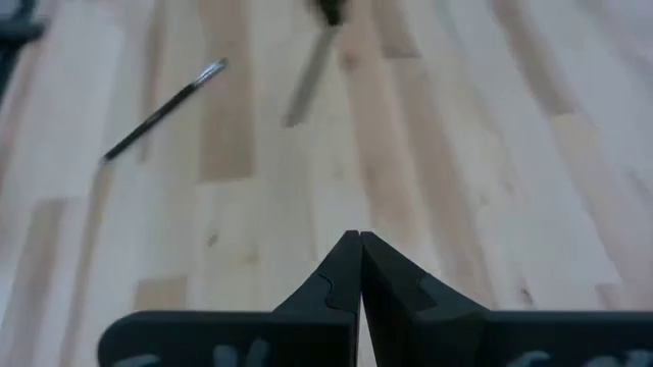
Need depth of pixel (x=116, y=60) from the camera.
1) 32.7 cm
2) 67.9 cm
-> 1
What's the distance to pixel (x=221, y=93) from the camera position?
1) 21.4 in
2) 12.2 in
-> 2
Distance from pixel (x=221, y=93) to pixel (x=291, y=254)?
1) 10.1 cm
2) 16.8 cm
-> 2
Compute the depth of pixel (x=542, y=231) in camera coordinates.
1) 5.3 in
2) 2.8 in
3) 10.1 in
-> 3
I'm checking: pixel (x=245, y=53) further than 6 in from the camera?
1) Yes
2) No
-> 1
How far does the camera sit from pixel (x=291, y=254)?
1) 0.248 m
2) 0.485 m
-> 1
